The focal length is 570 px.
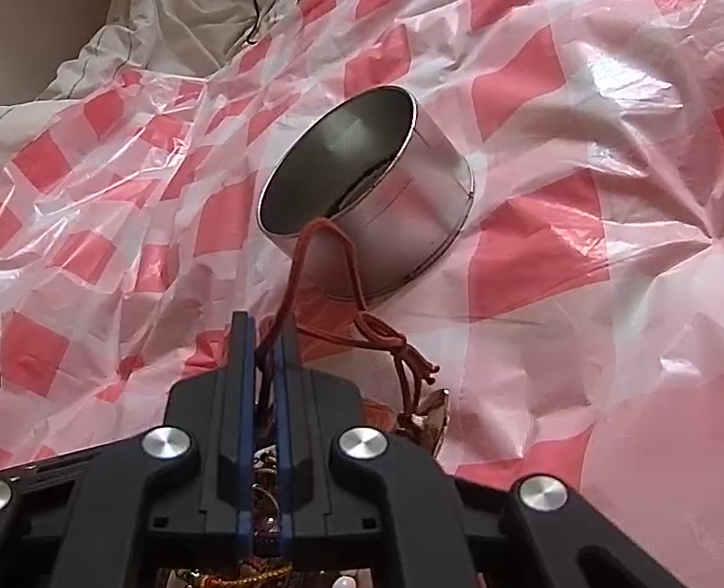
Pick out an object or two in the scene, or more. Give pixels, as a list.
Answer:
- red cord (355, 270)

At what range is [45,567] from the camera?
65 mm

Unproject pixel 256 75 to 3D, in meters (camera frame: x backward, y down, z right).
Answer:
(-0.601, -0.244, -0.116)

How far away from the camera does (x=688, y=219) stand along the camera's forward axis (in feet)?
0.567

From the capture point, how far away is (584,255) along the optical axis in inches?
7.47

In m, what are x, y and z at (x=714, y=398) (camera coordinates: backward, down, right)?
(-0.119, 0.029, 0.086)

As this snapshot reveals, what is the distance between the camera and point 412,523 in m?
0.070

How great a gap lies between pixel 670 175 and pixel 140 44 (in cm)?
73.9

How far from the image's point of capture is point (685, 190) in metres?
0.176

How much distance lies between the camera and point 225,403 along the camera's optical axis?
94 mm

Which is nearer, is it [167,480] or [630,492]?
[167,480]

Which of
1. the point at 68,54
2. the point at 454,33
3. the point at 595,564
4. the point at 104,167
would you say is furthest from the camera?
the point at 68,54

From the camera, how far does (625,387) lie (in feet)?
0.485

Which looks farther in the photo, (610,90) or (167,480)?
(610,90)

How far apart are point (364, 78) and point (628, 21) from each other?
0.220 m

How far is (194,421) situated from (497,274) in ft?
0.488

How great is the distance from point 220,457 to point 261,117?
1.404ft

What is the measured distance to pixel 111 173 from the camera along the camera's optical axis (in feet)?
1.826
